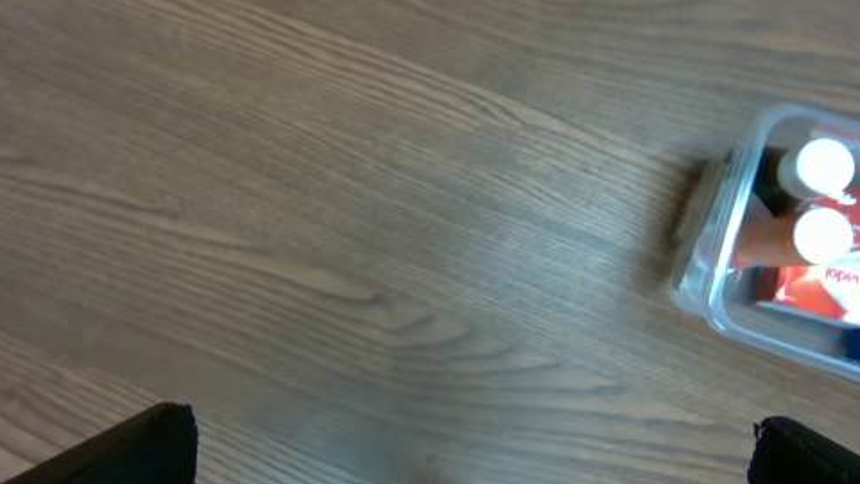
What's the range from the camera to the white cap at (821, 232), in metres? 0.295 m
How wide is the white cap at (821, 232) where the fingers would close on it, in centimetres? 3.0 cm
